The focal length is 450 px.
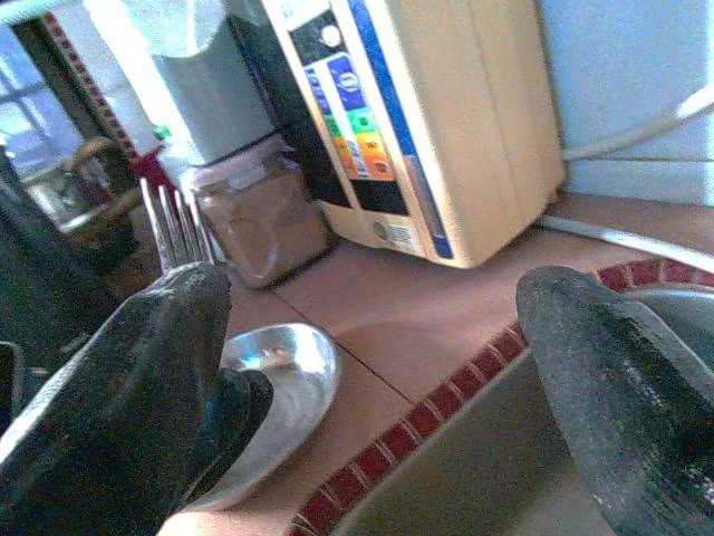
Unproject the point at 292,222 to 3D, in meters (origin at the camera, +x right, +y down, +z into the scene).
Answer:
(-0.068, -0.040, 0.487)

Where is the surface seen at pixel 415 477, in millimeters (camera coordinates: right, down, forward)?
(36, 132, 269)

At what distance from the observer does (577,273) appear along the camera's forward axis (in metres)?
0.088

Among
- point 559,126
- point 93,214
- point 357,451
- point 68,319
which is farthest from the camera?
point 93,214

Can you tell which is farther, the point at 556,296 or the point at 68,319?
the point at 68,319

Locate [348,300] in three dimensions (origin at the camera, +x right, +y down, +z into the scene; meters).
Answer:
(-0.006, 0.039, 0.422)

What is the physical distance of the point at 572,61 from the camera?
1.184ft

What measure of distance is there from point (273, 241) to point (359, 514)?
297mm

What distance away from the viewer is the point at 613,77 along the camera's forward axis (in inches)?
13.49

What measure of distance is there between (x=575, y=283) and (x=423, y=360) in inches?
9.50

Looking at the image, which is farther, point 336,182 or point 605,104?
point 336,182

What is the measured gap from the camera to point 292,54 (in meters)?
0.370

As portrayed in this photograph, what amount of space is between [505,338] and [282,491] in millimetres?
173

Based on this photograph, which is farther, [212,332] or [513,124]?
[513,124]

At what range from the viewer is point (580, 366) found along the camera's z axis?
0.075m

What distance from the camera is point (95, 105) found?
86.7 centimetres

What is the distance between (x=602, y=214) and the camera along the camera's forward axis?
0.378 m

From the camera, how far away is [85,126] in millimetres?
894

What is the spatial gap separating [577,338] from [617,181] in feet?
1.215

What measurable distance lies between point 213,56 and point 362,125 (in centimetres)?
20.4

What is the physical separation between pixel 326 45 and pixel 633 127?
0.811ft

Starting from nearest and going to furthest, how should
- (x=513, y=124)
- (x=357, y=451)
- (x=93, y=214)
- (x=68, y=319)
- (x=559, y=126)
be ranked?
1. (x=357, y=451)
2. (x=513, y=124)
3. (x=559, y=126)
4. (x=68, y=319)
5. (x=93, y=214)

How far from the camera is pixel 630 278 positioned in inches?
12.28
